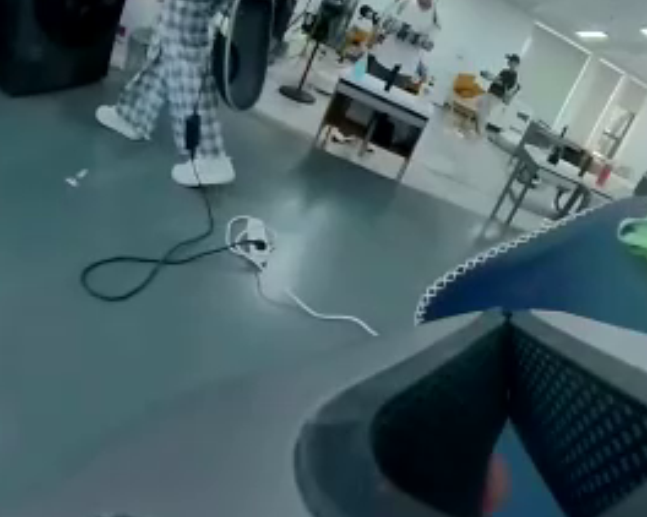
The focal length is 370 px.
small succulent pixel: Small succulent not found
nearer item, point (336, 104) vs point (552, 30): Point (336, 104)
